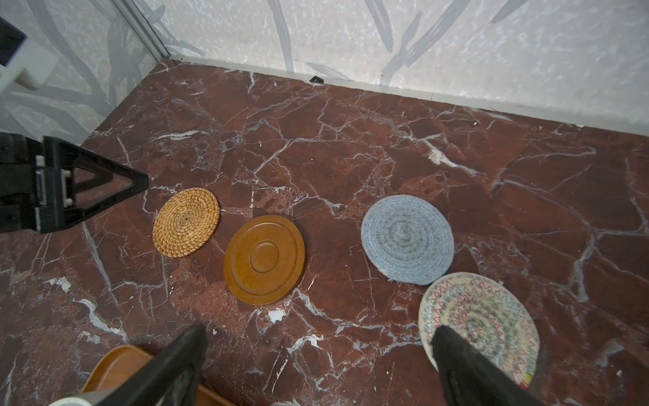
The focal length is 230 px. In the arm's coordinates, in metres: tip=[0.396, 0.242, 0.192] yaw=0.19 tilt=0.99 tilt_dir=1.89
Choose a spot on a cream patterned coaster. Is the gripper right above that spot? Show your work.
Cream patterned coaster: pixel (481, 316)
Spot straight below the gripper: (344, 338)
Offset right in the image ≈ 0.140 m
Offset up in the image ≈ 0.018 m
Image right, in the arm's axes = (cos(yaw), sin(yaw)) = (cos(0.19), sin(0.19)) = (0.982, 0.189)
Image up, in the arm's axes = (-sin(yaw), cos(yaw)) = (-0.189, 0.982)
Move = offset right · image right + offset up · image up = 0.140 · (0.982, 0.189) + 0.018 · (-0.189, 0.982) = (0.134, 0.044) m
New position = tip + move = (0.396, 0.242) + (0.134, 0.044) = (0.530, 0.286) m
Distance to move = √(0.134² + 0.044²) = 0.141 m
Lined up (within 0.02 m)? 0.141 ≥ 0.02, so no
